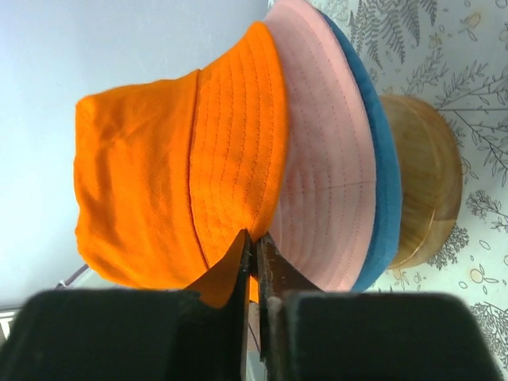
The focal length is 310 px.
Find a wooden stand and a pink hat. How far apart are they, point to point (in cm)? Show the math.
Wooden stand: pixel (429, 158), depth ≈ 21.5 cm
Pink hat: pixel (323, 220), depth ≈ 15.1 cm
Gap across the image ≈ 9.6 cm
Depth gap = 21.5 - 15.1 = 6.4 cm
Total distance = √(gap across the image² + depth gap²) = √(9.6² + 6.4²) = 11.5 cm
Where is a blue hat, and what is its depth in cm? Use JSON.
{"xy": [389, 202], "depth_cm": 15.1}
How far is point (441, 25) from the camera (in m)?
0.226
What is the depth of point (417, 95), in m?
0.251
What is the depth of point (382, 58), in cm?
29.3
